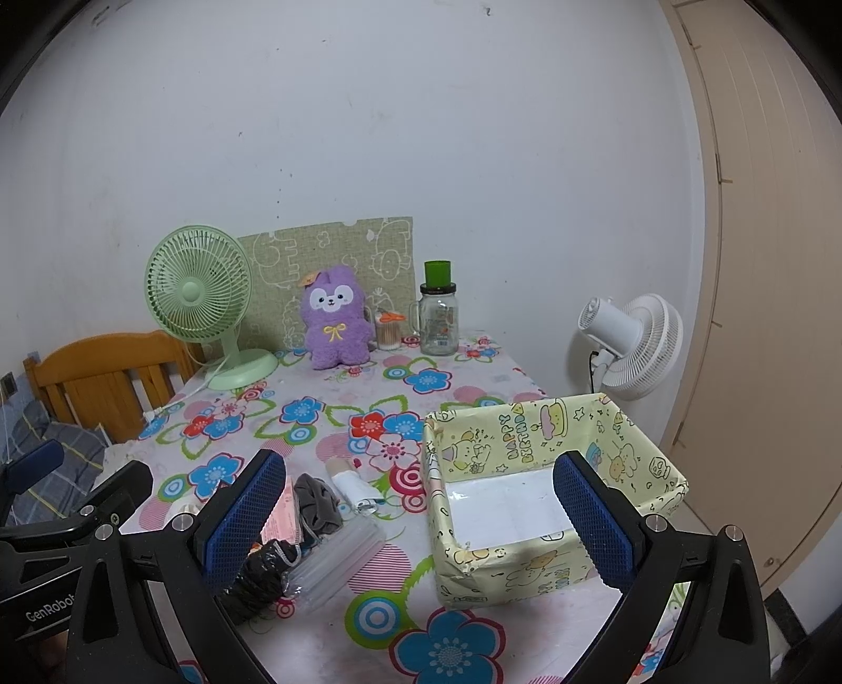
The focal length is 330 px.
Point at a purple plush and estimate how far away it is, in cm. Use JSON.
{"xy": [337, 335], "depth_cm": 61.3}
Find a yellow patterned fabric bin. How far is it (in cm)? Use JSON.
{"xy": [510, 438], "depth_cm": 30.3}
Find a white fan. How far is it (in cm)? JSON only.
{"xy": [638, 338], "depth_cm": 65.8}
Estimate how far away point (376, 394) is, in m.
0.525
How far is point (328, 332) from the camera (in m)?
0.611
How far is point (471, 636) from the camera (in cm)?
17.6
